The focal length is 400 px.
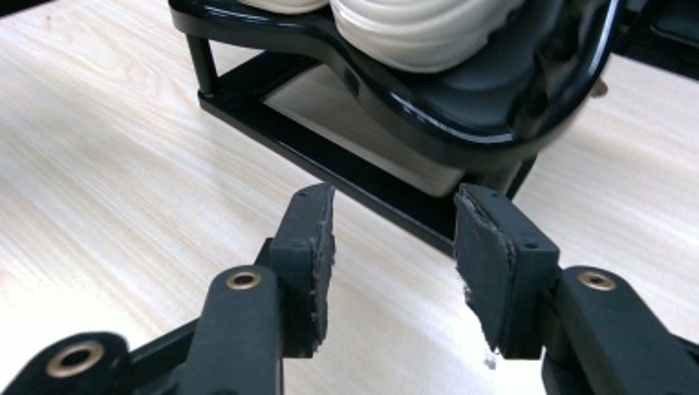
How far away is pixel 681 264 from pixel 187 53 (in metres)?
0.459

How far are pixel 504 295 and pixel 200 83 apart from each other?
32.4 cm

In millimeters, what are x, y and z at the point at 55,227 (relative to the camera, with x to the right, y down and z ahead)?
(-195, 20, 269)

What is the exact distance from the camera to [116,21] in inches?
17.35

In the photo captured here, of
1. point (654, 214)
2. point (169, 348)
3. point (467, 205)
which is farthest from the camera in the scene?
point (654, 214)

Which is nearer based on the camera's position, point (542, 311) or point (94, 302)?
point (542, 311)

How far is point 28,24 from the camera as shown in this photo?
429 mm

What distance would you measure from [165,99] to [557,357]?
37.0 centimetres

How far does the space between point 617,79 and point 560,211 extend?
0.217 meters

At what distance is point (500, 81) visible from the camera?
0.655ft

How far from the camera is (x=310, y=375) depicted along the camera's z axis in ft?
0.703

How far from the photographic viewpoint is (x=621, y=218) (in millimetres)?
290

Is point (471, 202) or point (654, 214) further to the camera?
point (654, 214)

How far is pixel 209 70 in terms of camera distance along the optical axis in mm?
326

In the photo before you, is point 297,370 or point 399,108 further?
point 297,370

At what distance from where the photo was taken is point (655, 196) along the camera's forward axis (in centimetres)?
30.5

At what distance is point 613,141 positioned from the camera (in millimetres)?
344

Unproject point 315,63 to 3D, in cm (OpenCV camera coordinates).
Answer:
(-3.4, -13.6, 39.9)

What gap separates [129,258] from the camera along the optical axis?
0.256 m

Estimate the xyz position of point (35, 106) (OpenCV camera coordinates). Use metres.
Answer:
(-0.270, -0.078, 0.346)

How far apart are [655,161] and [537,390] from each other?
24.1 centimetres

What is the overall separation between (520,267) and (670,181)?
33.5 centimetres

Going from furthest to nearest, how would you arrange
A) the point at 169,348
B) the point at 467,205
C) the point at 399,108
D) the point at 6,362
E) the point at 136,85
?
1. the point at 136,85
2. the point at 6,362
3. the point at 399,108
4. the point at 467,205
5. the point at 169,348
